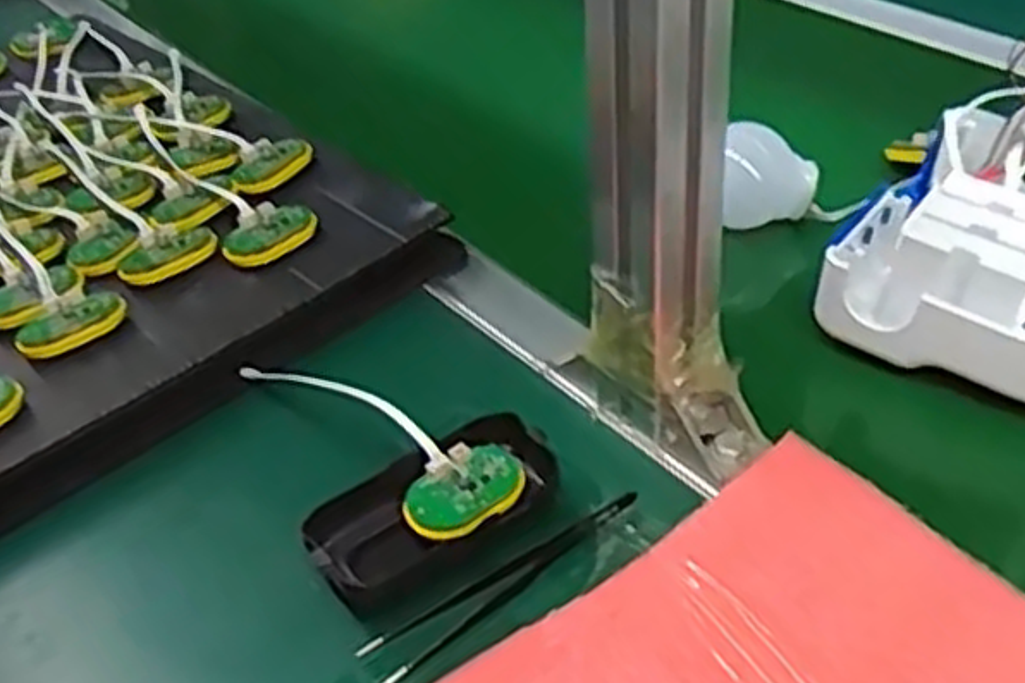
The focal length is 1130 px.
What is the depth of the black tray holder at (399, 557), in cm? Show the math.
Edge pixels: (321, 576), (547, 445)
True size: about 11.2 cm
Size in pixels = sqrt((547 - 321)^2 + (576 - 445)^2) = 261 px
Distance = focal length * true size / size in pixels = 1130 * 11.2 / 261 = 48.5 cm
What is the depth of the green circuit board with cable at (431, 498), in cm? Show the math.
Edge pixels: (239, 371), (526, 488)
True size: about 14.5 cm
Size in pixels = sqrt((526 - 239)^2 + (488 - 371)^2) = 310 px
Distance = focal length * true size / size in pixels = 1130 * 14.5 / 310 = 52.9 cm
